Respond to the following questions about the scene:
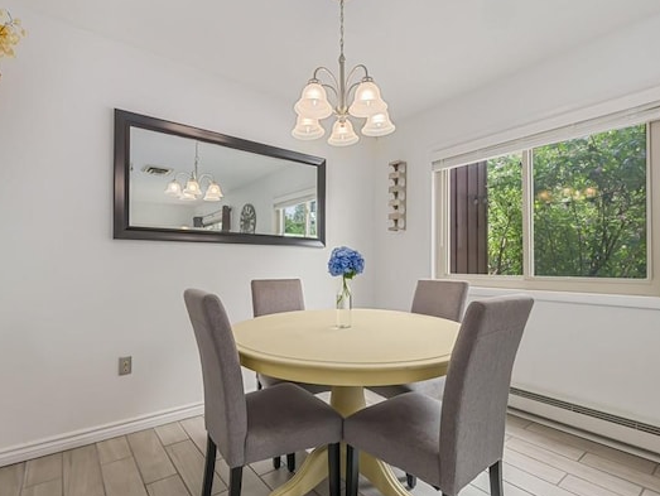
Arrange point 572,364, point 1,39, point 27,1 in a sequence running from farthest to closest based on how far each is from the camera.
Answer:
point 572,364
point 27,1
point 1,39

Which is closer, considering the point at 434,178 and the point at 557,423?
the point at 557,423

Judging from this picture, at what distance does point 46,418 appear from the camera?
6.28ft

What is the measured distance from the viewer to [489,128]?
2.77 metres

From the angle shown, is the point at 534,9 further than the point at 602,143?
No

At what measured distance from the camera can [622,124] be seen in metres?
2.13

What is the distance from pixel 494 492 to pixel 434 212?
2.29 meters

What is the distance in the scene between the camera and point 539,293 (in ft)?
7.95

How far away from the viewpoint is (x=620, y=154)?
7.47 feet

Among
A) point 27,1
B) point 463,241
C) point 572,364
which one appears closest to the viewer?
point 27,1

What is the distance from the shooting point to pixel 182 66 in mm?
2495

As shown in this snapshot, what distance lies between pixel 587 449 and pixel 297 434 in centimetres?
180

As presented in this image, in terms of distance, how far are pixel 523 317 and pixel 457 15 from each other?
1692mm

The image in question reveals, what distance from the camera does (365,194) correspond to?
362cm

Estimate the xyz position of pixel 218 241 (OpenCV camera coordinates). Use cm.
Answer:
(-80, -4, 259)

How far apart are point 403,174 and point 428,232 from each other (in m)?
0.62

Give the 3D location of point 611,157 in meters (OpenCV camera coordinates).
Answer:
(1.77, -0.57, 2.31)

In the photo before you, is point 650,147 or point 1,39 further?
point 650,147

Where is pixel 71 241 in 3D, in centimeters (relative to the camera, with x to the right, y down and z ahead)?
(-147, -3, 203)

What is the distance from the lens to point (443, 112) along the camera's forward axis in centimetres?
311

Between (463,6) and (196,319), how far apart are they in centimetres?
204

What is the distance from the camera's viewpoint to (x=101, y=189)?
215 centimetres

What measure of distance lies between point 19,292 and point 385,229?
2.81 metres
